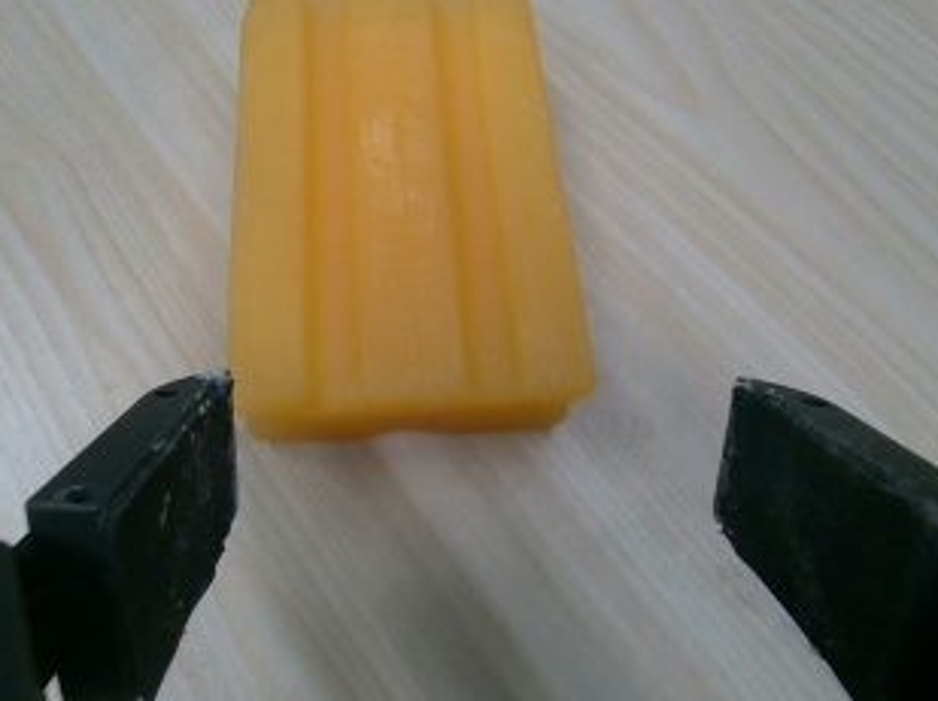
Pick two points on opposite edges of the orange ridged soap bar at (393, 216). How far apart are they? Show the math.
Real span ~ 6.9 cm
Opposite edges: (235, 216), (563, 216)
Apparent span = 563 - 235 = 328 px
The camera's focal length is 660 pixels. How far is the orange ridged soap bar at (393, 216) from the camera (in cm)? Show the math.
Distance = focal length * real span / apparent span = 660 * 6.9 / 328 = 13.9 cm
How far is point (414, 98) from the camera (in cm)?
14.9
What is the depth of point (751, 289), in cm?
16.9
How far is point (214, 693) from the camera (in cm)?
13.4
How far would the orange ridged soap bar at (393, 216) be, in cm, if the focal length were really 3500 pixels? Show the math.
Distance = focal length * real span / apparent span = 3500 * 6.9 / 328 = 73.6 cm
